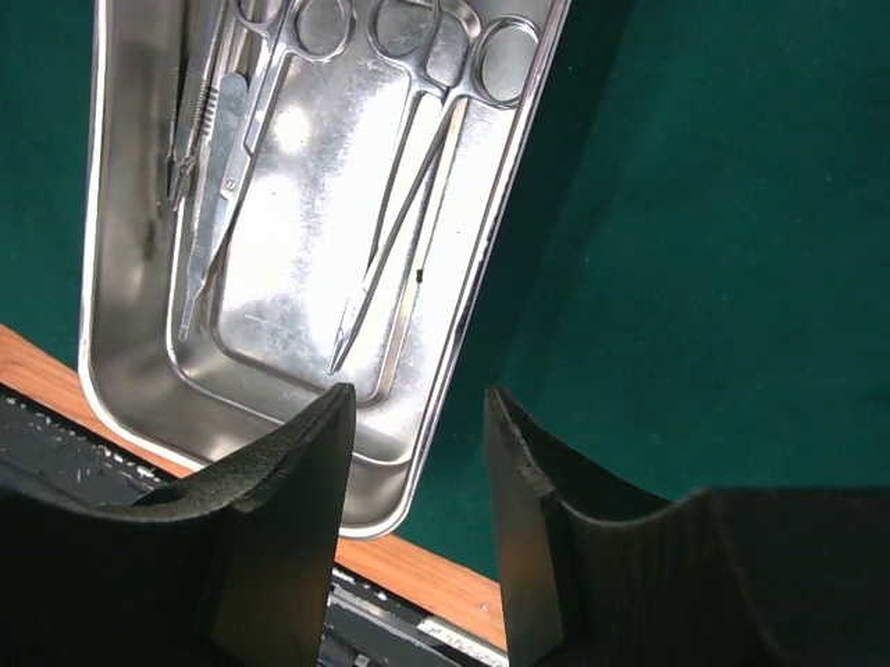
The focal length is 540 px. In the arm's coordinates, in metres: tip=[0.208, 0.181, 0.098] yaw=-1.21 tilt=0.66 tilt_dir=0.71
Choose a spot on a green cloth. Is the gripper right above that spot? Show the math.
Green cloth: pixel (684, 306)
Going straight down, the gripper lands at: (452, 358)
Offset right in the image ≈ 0.080 m
Offset up in the image ≈ 0.015 m
Image right, in the arm's axes = (cos(yaw), sin(yaw)) = (cos(-1.21), sin(-1.21)) = (0.353, -0.936)
Image up, in the arm's axes = (-sin(yaw), cos(yaw)) = (0.936, 0.353)
Move = offset right × image right + offset up × image up = 0.080 × (0.353, -0.936) + 0.015 × (0.936, 0.353) = (0.042, -0.070) m
Goal = tip + move = (0.208, 0.181) + (0.042, -0.070) = (0.250, 0.111) m
Distance to move = √(0.042² + (-0.070)²) = 0.082 m
Lined up (within 0.02 m)? 0.082 ≥ 0.02, so no
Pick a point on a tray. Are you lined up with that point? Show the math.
Tray: pixel (196, 395)
Going straight down, the gripper lands at: (452, 358)
Offset right in the image ≈ -0.143 m
Offset up in the image ≈ -0.044 m
Image right, in the arm's axes = (cos(yaw), sin(yaw)) = (cos(-1.21), sin(-1.21)) = (0.353, -0.936)
Image up, in the arm's axes = (-sin(yaw), cos(yaw)) = (0.936, 0.353)
Move = offset right × image right + offset up × image up = -0.143 × (0.353, -0.936) + (-0.044) × (0.936, 0.353) = (-0.092, 0.118) m
Goal = tip + move = (0.208, 0.181) + (-0.092, 0.118) = (0.116, 0.299) m
Distance to move = √((-0.092)² + 0.118²) = 0.150 m
Lined up (within 0.02 m)? 0.150 ≥ 0.02, so no
